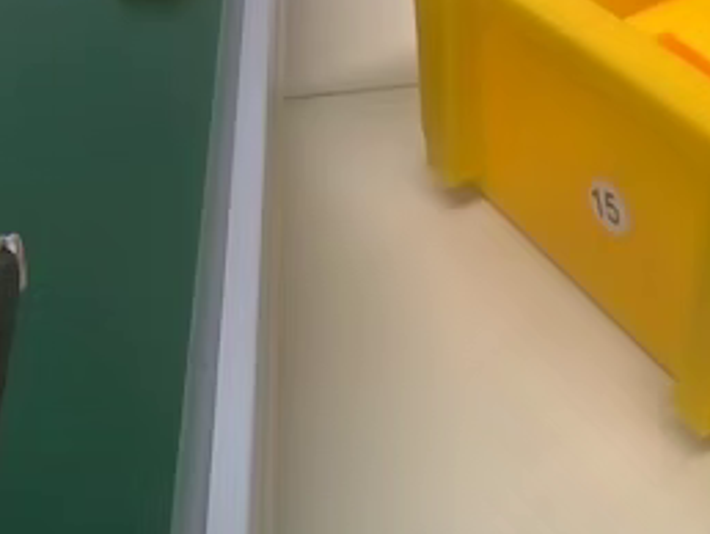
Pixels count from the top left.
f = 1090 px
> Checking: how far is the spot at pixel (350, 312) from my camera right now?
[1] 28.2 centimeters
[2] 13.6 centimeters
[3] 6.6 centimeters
[1]
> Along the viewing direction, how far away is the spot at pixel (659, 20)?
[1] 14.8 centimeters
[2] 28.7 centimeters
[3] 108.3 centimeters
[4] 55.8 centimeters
[2]
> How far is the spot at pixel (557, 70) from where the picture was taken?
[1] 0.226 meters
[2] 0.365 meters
[1]
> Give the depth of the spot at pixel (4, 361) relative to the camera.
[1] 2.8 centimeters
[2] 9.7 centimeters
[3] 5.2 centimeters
[2]
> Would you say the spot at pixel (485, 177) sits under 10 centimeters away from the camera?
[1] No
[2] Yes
[1]
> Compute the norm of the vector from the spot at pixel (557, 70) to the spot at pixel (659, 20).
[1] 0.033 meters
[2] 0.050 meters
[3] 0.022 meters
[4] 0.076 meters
[4]
